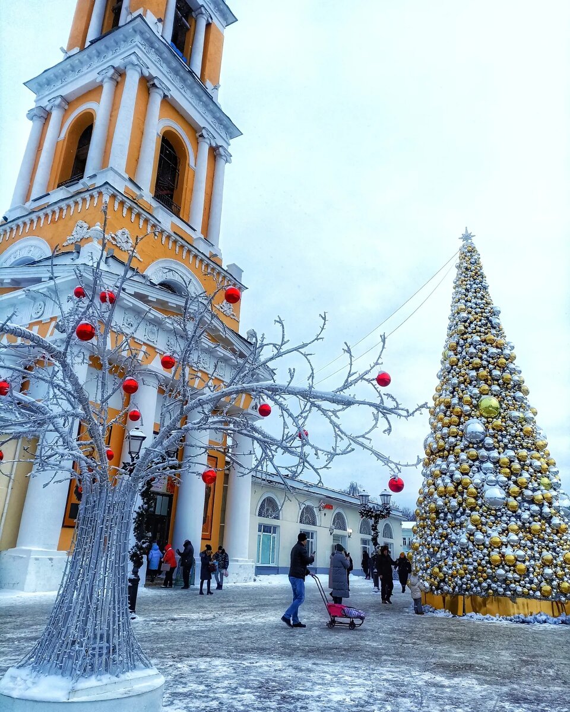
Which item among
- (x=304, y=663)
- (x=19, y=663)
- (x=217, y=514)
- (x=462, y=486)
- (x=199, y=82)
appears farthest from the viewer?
(x=199, y=82)

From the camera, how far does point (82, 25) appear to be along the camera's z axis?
2486cm

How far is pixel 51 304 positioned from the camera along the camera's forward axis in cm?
1537

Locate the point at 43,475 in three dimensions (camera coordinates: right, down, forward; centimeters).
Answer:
(-611, 303, 1308)

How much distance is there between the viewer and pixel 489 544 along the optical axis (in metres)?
10.3

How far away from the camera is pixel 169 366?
18.9ft

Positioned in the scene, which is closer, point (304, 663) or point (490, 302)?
point (304, 663)

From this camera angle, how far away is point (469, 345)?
12.1 m

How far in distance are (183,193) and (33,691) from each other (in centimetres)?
2213

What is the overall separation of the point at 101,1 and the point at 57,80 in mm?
5104

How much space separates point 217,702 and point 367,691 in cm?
139

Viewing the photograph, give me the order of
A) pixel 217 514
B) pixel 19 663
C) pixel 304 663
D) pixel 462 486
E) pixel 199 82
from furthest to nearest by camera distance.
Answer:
pixel 199 82
pixel 217 514
pixel 462 486
pixel 304 663
pixel 19 663

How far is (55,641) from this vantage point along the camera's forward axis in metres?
3.66

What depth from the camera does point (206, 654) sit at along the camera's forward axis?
5.91 m

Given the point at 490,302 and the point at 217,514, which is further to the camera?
the point at 217,514

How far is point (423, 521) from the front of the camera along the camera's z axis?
37.7ft

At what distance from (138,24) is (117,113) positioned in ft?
13.2

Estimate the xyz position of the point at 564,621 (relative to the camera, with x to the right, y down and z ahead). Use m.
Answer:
(5.46, 5.20, 10.10)

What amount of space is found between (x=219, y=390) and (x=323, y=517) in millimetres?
28653

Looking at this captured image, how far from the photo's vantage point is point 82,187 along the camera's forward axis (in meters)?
18.8

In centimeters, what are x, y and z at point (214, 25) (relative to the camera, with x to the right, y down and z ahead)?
(-385, -1794, 2805)

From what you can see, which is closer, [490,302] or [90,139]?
[490,302]

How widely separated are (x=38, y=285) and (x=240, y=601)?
10.4 metres
